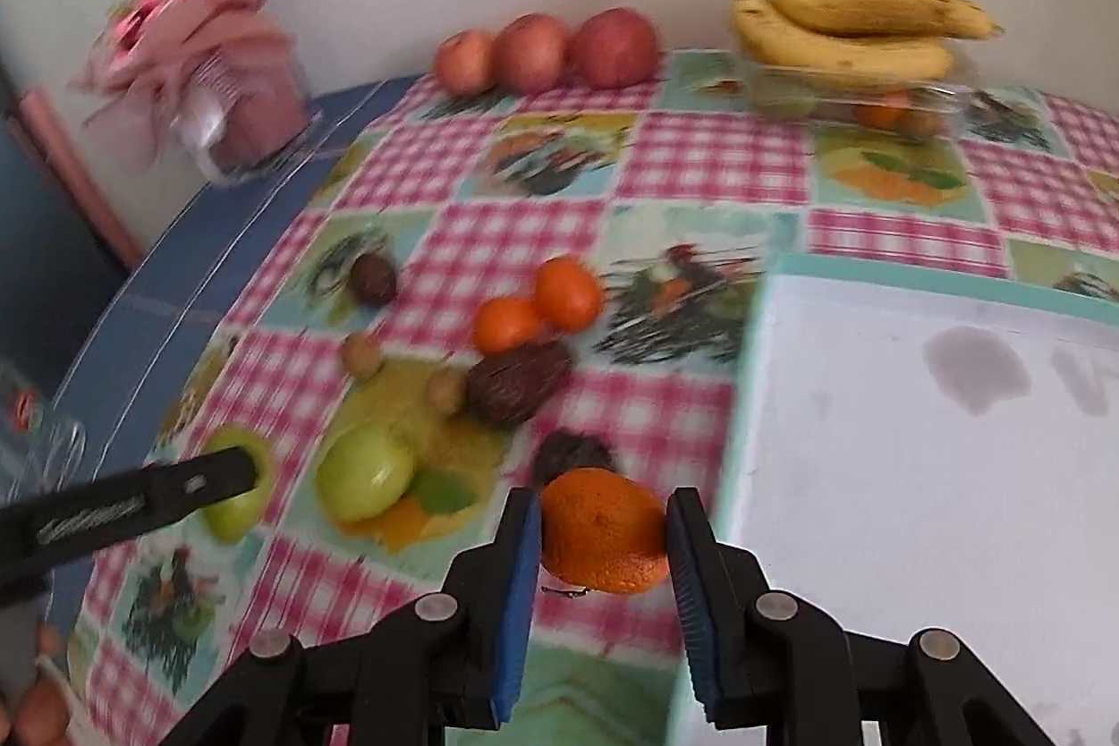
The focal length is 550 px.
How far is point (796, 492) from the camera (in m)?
0.209
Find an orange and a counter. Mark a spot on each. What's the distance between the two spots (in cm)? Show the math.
Orange: at (604, 540), depth ≈ 11.3 cm
Counter: at (690, 177), depth ≈ 33.4 cm
Difference across the image ≈ 16.7 cm
Depth difference = 33.4 - 11.3 = 22.1 cm
Straight-line distance = √(difference across the image² + depth difference²) = √(16.7² + 22.1²) = 27.7 cm
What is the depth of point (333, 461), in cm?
22.8
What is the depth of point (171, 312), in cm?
39.7
